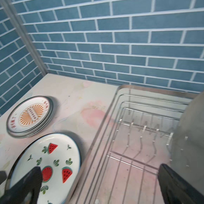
<question>Need the left-right offset of the prongs seen at (144, 128) wrt the fingertips. [centimeters]</question>
<answer>right by 15.7 cm</answer>
<question>Along the approach direction, how far must the gripper still advance to reach the prongs seen at (144, 128) (centimeters)?</question>
<answer>25.7 cm</answer>
